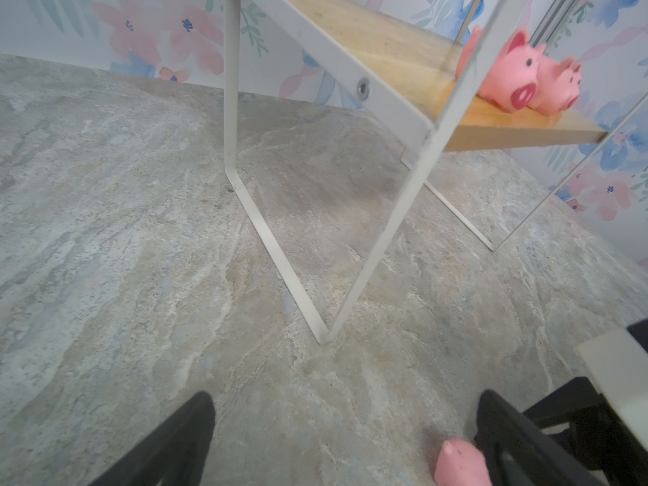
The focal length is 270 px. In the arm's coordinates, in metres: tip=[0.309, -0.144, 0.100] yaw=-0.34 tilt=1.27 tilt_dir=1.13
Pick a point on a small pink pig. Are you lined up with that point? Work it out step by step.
Small pink pig: at (461, 468)
Spot straight below the gripper: (295, 462)
Offset right in the image ≈ 0.096 m
Offset up in the image ≈ -0.003 m
Image right, in the arm's axes = (cos(yaw), sin(yaw)) = (cos(-0.34), sin(-0.34)) = (0.943, -0.333)
Image up, in the arm's axes = (-sin(yaw), cos(yaw)) = (0.333, 0.943)
Move = offset right × image right + offset up × image up = 0.096 × (0.943, -0.333) + (-0.003) × (0.333, 0.943) = (0.090, -0.035) m
New position = tip + move = (0.309, -0.144) + (0.090, -0.035) = (0.399, -0.179) m
Distance to move = √(0.090² + (-0.035)²) = 0.097 m
Lined up (within 0.02 m)? 0.097 ≥ 0.02, so no
